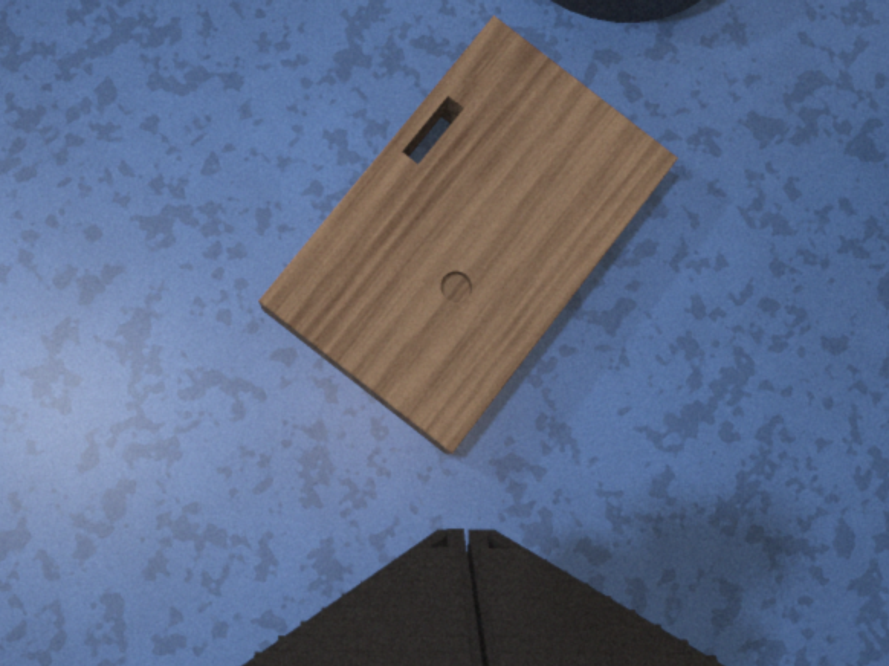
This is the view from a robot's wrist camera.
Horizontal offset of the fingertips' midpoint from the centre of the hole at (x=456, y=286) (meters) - 0.081 metres
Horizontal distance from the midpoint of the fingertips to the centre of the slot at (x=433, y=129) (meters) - 0.136 metres
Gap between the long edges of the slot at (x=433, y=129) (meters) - 0.007 metres
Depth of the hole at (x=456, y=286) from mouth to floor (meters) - 0.005 metres
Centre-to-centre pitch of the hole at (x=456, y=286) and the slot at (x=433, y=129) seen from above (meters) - 0.057 metres
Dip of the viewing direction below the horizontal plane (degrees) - 79 degrees
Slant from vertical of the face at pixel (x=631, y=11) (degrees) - 0 degrees
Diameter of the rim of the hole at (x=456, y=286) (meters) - 0.011 metres
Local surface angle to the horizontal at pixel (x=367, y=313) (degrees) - 0 degrees
